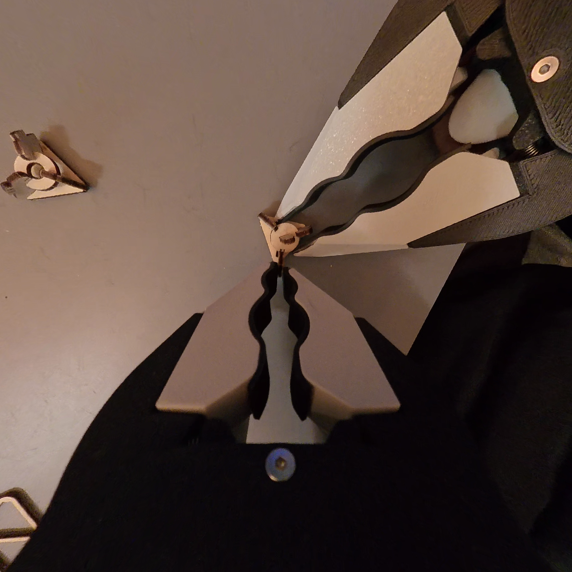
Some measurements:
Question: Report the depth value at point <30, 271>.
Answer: 0.137m

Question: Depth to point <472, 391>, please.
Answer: 0.189m

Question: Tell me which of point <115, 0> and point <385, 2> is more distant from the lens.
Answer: Point <385, 2>

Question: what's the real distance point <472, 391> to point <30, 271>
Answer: 0.297m

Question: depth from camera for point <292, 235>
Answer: 0.149m

